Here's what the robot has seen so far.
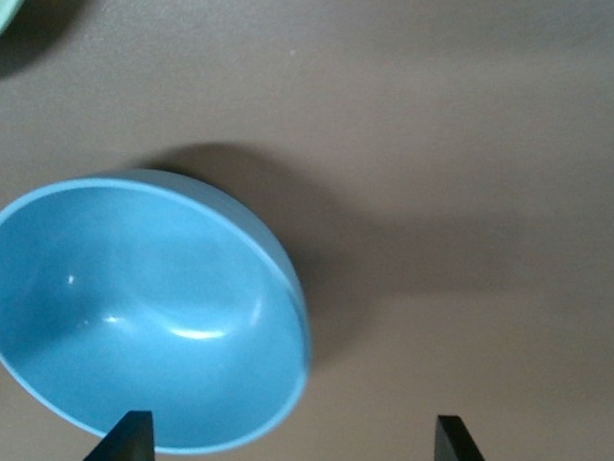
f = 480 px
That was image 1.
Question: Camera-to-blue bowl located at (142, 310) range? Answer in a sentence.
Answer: That's 24.2 centimeters.

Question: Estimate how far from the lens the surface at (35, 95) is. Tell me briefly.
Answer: 20.7 centimeters or so.

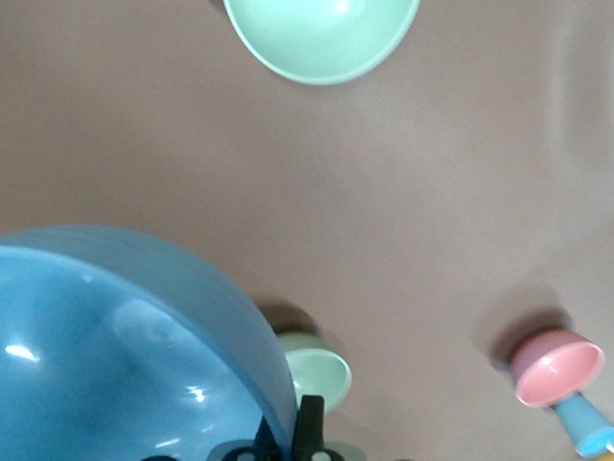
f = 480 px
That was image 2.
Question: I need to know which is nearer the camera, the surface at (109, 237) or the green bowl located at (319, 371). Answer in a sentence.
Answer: It looks like the surface at (109, 237) is nearer.

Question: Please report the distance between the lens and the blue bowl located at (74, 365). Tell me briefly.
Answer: Roughly 18.1 centimeters.

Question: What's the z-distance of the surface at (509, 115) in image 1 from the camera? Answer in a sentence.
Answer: I'd say 18.7 centimeters.

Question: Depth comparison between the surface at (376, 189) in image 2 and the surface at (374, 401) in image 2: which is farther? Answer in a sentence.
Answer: The more distant is the surface at (374, 401) in image 2.

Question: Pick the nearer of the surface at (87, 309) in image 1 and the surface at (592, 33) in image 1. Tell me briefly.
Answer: Should be the surface at (592, 33) in image 1.

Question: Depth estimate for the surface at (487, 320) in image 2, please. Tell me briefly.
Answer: 64.3 centimeters from the camera.

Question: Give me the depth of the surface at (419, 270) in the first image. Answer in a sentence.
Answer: Its depth is about 22.2 centimeters.

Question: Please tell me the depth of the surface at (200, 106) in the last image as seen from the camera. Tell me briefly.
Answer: Looks like 40.0 centimeters.

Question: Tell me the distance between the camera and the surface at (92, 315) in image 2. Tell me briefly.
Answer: About 18.0 centimeters from the camera.

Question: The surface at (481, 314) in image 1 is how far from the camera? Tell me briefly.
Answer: About 22.9 centimeters.

